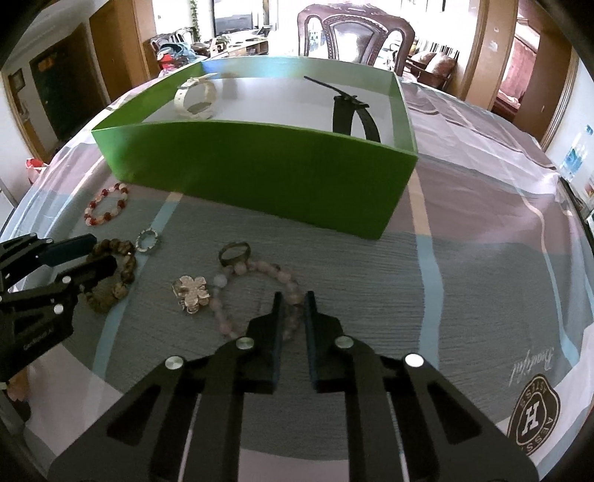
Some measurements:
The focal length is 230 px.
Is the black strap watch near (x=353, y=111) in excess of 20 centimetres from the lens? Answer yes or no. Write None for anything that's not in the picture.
no

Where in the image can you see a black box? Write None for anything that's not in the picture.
None

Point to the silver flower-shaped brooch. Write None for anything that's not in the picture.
(x=191, y=291)

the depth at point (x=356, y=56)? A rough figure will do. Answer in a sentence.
The camera is separated from point (x=356, y=56) by 64 centimetres.

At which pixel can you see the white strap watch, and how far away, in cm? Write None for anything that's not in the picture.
(x=195, y=98), 23 centimetres

